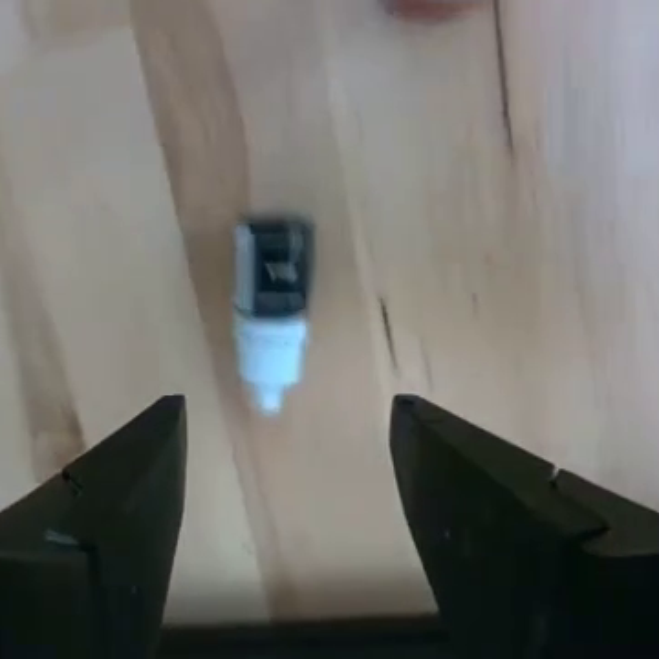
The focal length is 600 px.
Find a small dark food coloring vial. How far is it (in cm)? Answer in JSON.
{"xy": [273, 237], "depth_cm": 14.1}
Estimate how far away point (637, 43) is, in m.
0.13
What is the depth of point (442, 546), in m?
0.10
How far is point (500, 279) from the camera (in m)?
0.14
